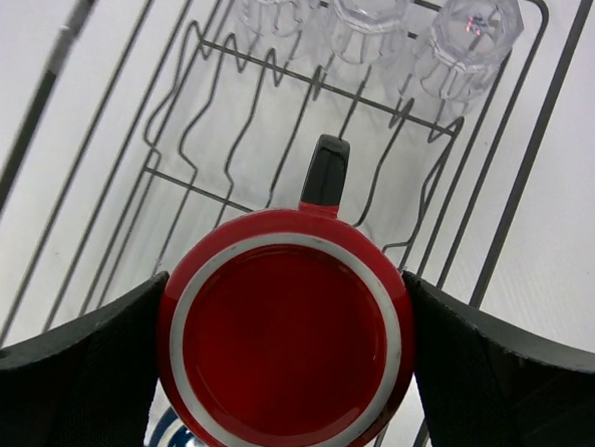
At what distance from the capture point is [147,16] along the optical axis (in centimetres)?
33.2

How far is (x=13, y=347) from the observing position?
0.083 m

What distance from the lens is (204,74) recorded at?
0.325 meters

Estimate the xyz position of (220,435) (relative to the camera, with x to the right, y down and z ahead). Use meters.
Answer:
(-0.023, 0.062, 0.114)

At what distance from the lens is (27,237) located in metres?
0.321

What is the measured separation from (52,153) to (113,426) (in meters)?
0.301

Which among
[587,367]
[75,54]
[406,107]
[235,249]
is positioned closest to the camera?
[587,367]

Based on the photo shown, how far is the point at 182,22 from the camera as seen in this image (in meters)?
0.330

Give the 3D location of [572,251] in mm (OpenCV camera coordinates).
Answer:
(209, 21, 299)

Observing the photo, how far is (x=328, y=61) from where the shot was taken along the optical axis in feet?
1.043

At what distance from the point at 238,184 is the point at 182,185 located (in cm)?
4.5

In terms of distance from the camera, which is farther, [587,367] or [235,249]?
[235,249]

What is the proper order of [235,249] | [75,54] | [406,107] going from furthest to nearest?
[75,54], [406,107], [235,249]

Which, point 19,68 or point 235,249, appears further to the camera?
point 19,68

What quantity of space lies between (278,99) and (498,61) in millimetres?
161

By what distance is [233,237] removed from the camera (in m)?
0.116

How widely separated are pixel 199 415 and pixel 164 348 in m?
0.022

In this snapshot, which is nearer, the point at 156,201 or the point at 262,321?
the point at 262,321

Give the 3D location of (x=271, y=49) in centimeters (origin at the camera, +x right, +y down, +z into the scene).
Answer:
(-2.1, -14.2, 32.1)

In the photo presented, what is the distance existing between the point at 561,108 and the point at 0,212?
39.3 centimetres

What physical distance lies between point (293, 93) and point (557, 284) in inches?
9.92

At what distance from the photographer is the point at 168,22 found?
1.085ft

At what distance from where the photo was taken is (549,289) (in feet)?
0.975
